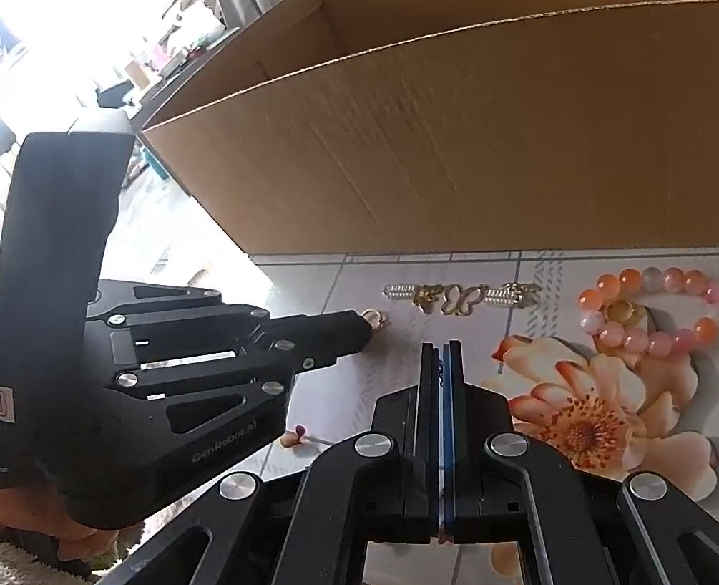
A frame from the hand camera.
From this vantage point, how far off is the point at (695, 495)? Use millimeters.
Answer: 104 mm
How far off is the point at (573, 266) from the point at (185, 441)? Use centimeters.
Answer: 16.7 cm
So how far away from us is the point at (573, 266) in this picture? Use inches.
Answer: 7.0 in
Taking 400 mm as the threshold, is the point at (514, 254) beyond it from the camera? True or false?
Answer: false
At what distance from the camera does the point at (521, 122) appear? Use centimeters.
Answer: 13.3 cm
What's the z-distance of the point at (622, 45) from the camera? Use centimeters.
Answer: 9.4 cm
